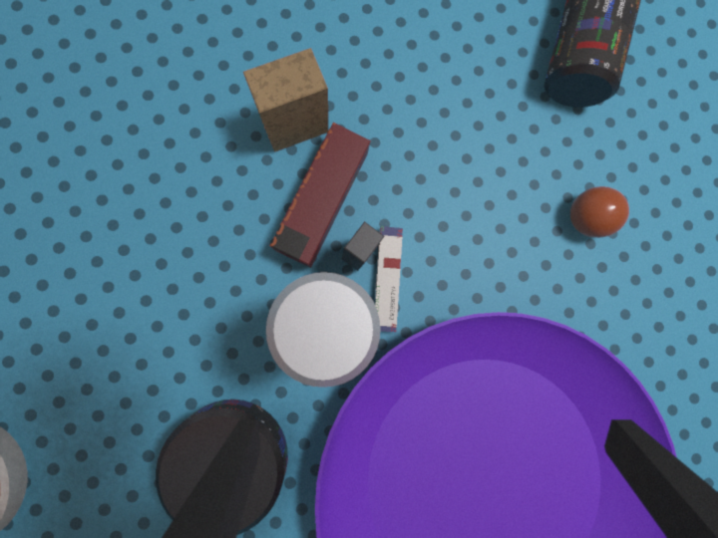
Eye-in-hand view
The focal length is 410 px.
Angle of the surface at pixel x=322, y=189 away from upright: 90°
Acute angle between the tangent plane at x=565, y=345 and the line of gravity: 44°
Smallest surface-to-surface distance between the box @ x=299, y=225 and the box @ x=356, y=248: 1.8cm
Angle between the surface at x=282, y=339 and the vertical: 90°
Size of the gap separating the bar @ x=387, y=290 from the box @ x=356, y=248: 0.3cm
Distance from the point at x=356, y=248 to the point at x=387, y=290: 7.0cm
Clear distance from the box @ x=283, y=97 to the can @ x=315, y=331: 11.1cm
